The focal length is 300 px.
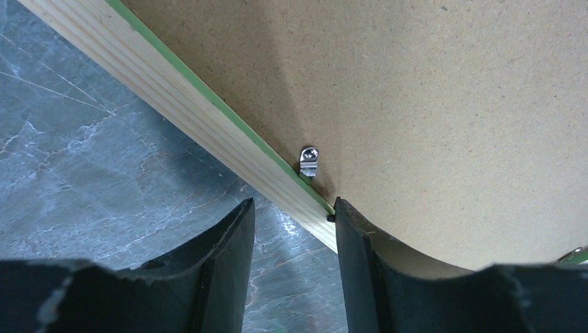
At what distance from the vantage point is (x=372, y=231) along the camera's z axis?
101 millimetres

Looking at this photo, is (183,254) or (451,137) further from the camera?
(451,137)

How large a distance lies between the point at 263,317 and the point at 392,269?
0.226 m

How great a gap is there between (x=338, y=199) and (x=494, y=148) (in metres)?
0.089

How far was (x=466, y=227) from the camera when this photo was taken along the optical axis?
20.7 centimetres

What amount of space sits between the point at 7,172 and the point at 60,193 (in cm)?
1.9

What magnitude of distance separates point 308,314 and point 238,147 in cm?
21.7

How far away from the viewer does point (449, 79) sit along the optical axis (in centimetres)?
12.3

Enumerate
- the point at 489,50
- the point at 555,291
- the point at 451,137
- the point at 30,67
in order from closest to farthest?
the point at 555,291 < the point at 30,67 < the point at 489,50 < the point at 451,137

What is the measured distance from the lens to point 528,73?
0.128 meters

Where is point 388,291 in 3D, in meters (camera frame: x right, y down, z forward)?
(0.019, 0.026, 0.062)

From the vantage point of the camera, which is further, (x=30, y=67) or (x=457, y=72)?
(x=457, y=72)

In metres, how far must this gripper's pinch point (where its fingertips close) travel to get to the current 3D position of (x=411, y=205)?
0.072

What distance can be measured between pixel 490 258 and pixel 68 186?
0.293 meters

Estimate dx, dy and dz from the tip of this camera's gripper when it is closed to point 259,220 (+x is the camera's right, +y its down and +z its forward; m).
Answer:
(-0.020, 0.012, 0.022)

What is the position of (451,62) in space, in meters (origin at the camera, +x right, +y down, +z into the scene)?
(0.060, -0.042, 0.117)

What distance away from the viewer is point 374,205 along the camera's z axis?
6.63 inches

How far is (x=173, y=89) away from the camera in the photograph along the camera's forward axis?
9.3cm

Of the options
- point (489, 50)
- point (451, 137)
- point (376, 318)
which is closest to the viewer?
point (376, 318)

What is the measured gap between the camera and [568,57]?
127mm

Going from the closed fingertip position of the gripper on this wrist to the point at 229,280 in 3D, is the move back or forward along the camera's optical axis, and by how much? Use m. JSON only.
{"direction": "back", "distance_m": 0.060}

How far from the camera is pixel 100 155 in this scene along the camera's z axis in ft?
0.402

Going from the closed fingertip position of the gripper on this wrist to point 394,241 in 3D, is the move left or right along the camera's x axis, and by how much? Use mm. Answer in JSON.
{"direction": "right", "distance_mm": 32}

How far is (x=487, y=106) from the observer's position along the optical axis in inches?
5.36

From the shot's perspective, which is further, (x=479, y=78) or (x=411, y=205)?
(x=411, y=205)

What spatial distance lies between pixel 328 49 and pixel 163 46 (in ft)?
0.173

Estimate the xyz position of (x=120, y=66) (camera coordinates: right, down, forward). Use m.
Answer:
(-0.052, -0.029, 0.087)
